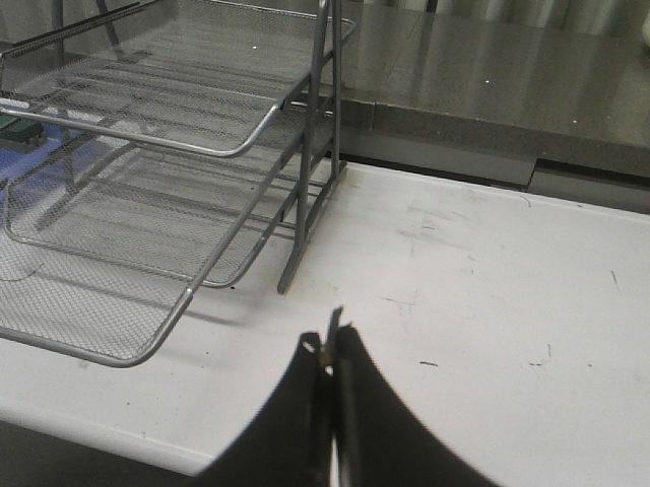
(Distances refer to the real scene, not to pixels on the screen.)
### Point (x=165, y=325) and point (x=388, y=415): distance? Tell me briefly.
Around 256 mm.

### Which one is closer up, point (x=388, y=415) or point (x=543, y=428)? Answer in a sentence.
Point (x=388, y=415) is closer.

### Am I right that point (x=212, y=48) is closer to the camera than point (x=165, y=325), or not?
No

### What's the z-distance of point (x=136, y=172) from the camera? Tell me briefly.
642 mm from the camera.

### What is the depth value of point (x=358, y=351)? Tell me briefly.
About 99 mm from the camera.

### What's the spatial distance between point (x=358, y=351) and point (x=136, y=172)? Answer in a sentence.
That's roughly 604 mm.

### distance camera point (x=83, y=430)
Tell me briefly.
Around 368 mm.

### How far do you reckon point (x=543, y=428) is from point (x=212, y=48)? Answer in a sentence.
The distance is about 525 mm.

